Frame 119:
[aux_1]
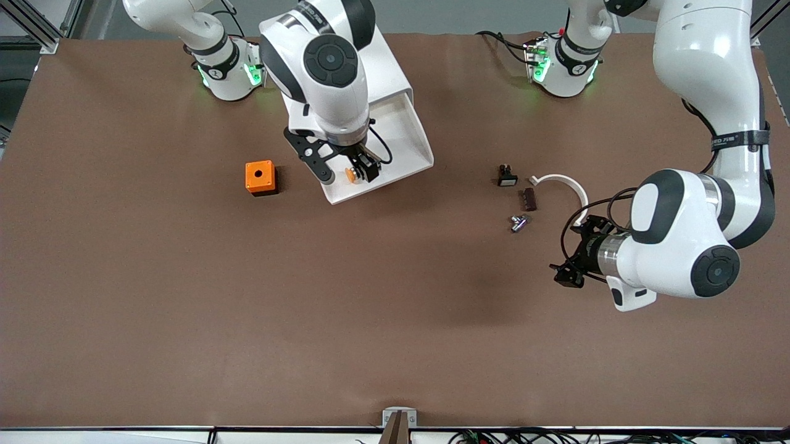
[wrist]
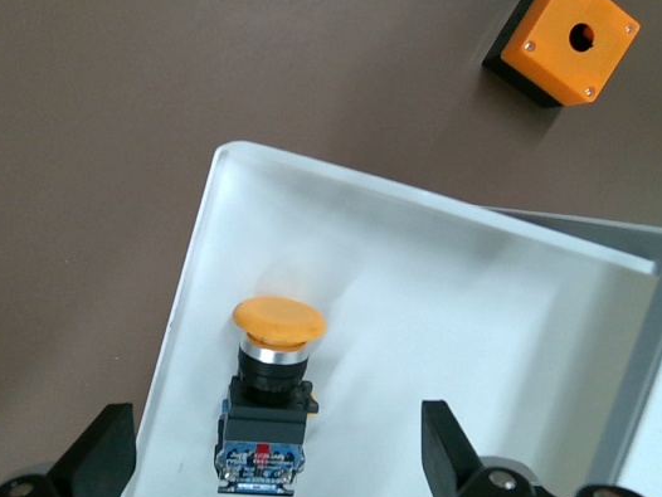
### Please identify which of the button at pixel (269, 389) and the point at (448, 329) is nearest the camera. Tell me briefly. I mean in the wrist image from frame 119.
The button at pixel (269, 389) is closest.

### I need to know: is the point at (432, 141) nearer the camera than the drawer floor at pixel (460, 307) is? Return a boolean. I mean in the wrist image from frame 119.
false

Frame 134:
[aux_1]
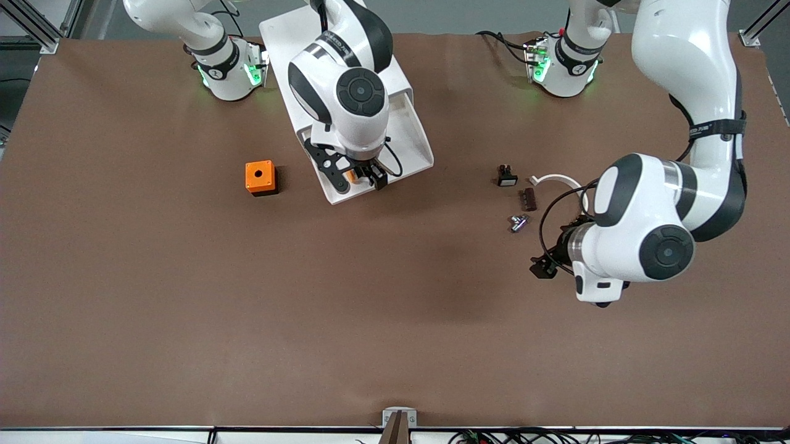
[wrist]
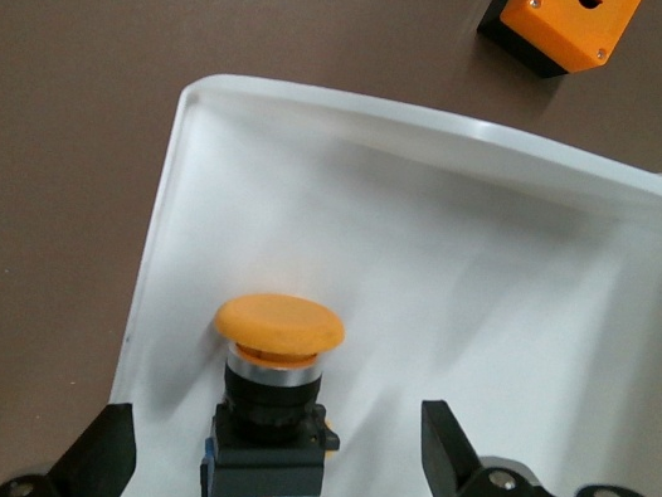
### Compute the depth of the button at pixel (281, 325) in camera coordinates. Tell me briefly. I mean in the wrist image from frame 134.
I'd estimate 141 millimetres.

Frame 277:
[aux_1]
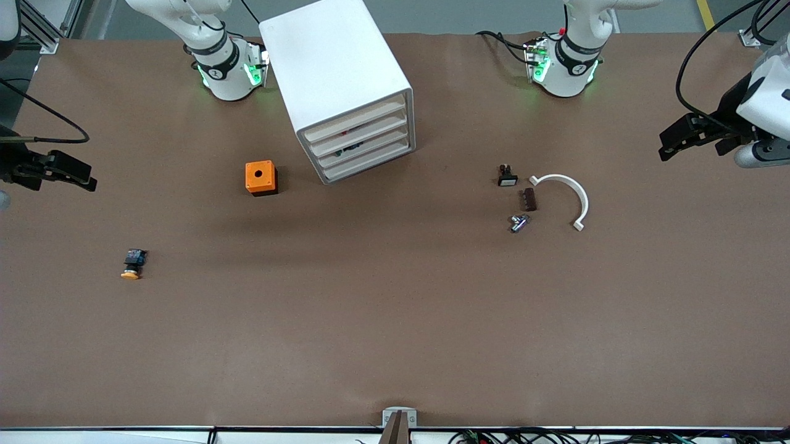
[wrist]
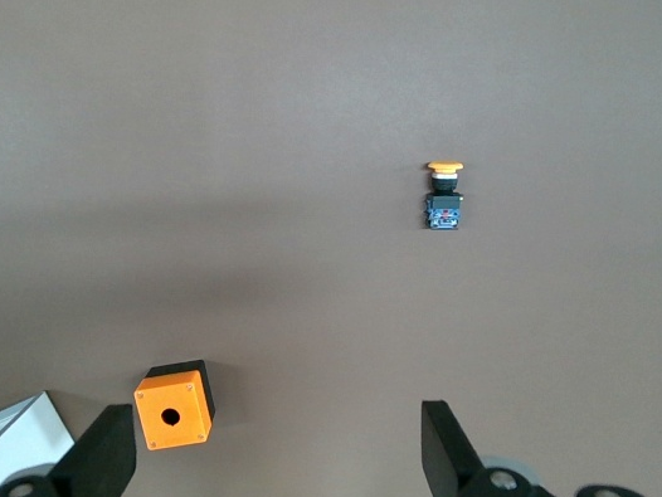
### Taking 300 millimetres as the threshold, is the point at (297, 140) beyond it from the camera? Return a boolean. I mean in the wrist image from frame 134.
false

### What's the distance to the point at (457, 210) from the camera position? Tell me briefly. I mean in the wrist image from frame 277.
Maybe 564 millimetres.

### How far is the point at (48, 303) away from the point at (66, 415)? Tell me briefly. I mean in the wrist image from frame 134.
Around 87 millimetres, point to point.

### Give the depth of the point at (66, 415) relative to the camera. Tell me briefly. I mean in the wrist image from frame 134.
Looks like 358 millimetres.

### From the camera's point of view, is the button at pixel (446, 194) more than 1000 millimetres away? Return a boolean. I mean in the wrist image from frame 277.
false

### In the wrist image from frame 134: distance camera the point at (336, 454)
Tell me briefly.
About 179 millimetres from the camera.

